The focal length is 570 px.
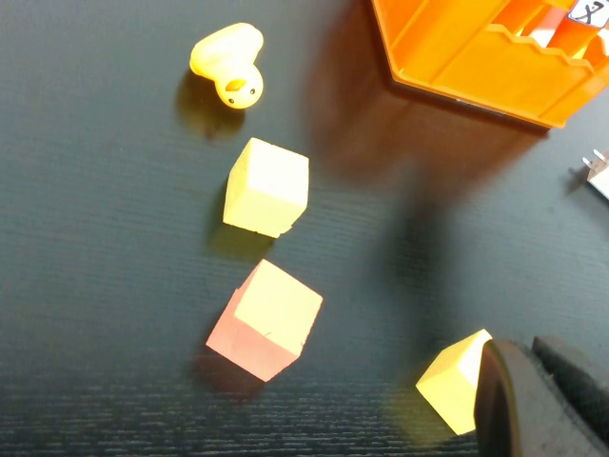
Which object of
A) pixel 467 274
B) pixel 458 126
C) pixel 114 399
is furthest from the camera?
pixel 458 126

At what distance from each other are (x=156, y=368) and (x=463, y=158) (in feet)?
1.06

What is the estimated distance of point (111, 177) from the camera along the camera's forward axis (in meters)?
0.31

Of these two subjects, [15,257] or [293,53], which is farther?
[293,53]

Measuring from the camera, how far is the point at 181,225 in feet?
1.04

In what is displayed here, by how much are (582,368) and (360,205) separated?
0.30m

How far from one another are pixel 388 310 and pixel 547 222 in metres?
0.22

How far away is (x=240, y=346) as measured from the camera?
275mm

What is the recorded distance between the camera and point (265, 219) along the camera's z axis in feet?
1.07

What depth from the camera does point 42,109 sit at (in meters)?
0.31

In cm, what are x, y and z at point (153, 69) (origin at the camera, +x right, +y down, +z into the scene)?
(-9.4, -10.7, 36.9)

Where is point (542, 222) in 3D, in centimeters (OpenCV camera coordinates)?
(20.5, -1.2, 49.0)

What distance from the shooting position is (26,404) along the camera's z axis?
0.779ft

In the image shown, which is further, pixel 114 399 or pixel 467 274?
pixel 467 274

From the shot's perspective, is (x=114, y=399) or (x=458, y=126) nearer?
(x=114, y=399)

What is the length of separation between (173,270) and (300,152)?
13.7 cm

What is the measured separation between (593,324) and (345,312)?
22.8cm

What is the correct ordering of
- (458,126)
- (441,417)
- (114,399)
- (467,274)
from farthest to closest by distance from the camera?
(458,126) → (467,274) → (441,417) → (114,399)

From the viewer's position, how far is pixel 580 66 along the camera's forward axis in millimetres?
508

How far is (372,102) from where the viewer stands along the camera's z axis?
18.28 inches

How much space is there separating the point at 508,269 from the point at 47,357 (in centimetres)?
32.4

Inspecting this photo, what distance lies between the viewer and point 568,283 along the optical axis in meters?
0.46

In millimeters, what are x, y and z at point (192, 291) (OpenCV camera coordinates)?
(-56, 29, 299)
